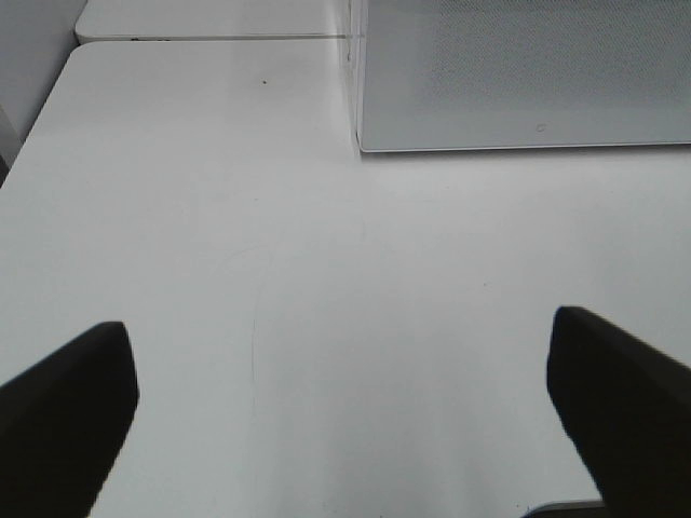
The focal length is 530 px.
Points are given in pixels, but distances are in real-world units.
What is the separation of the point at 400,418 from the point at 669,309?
234 mm

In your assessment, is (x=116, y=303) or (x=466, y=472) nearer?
(x=466, y=472)

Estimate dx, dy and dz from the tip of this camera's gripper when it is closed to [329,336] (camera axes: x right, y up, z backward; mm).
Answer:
(-10, -45, -283)

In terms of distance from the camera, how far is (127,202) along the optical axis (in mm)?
498

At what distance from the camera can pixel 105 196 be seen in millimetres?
503

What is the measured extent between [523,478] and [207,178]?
370 mm

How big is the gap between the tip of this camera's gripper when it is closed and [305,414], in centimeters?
26.0

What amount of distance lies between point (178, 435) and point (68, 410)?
285 mm

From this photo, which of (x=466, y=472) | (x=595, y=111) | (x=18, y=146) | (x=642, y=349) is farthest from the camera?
(x=18, y=146)

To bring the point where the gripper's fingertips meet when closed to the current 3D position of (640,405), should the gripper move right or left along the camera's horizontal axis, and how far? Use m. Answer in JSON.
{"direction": "right", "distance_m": 0.050}

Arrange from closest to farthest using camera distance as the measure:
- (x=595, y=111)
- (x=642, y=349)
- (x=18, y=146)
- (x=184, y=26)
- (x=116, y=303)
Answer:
(x=642, y=349), (x=116, y=303), (x=595, y=111), (x=18, y=146), (x=184, y=26)

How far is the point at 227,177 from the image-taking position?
1.712ft

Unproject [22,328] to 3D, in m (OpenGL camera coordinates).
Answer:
(-0.243, -0.071, -0.407)

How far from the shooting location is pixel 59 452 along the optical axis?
9.2cm

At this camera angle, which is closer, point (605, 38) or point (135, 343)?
point (135, 343)

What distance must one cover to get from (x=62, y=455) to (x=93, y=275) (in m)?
0.383

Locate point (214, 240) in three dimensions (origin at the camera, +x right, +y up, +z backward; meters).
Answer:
(-0.113, -0.004, -0.468)

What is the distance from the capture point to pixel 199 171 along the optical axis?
52.8cm

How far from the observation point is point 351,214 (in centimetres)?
48.9

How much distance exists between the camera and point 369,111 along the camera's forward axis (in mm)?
490

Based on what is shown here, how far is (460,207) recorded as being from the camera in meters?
0.493

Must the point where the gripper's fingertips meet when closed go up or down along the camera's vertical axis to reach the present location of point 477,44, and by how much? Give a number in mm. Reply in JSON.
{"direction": "up", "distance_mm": 191}

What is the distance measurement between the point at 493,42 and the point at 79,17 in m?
0.574

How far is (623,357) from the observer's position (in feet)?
0.310

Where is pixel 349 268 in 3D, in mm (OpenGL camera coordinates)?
(5, -28, -448)

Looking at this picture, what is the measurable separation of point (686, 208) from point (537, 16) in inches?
8.93

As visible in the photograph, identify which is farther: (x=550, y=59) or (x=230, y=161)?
(x=230, y=161)
